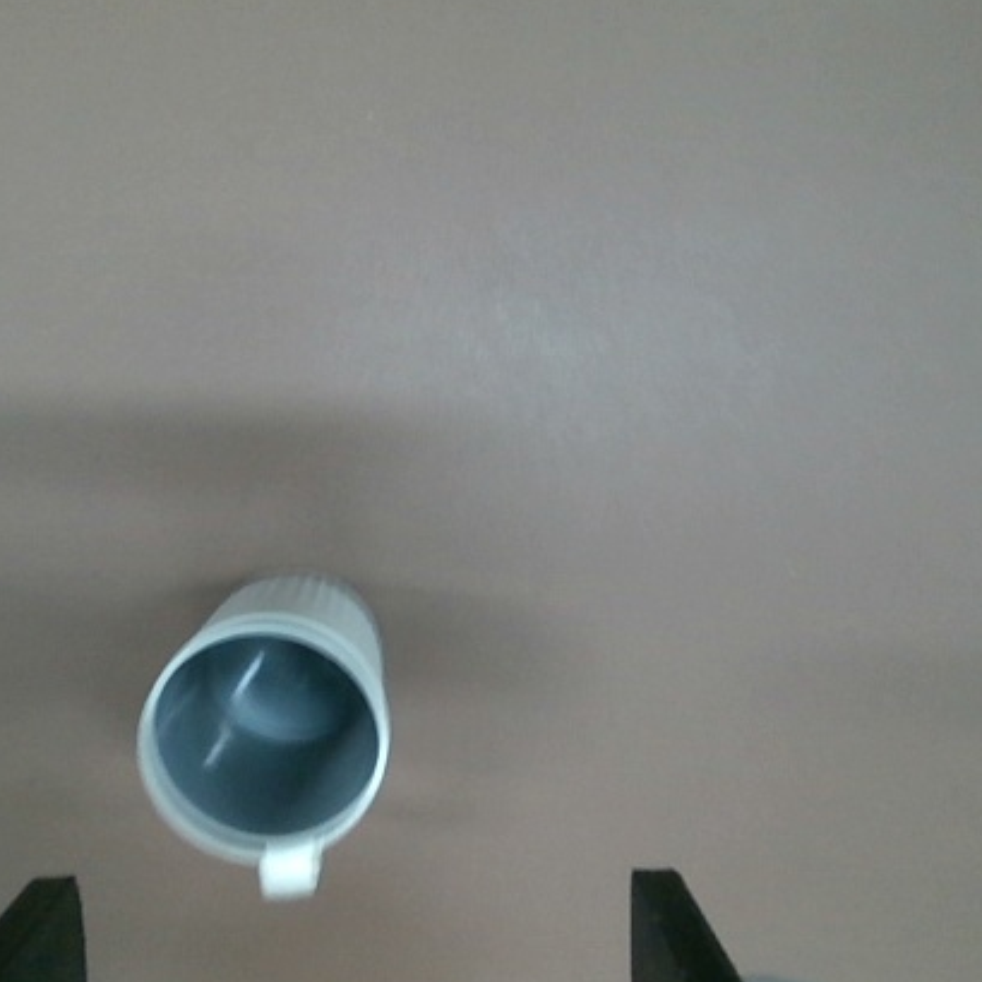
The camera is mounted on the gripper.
Prompt: sideways offset the cup vs gripper
[A] left 54 millimetres [B] right 54 millimetres
Response: [A] left 54 millimetres

Prompt: What distance along the pointing axis separates the jaws from the cup?
[A] 109 millimetres [B] 515 millimetres [C] 1118 millimetres [D] 237 millimetres
Response: [D] 237 millimetres

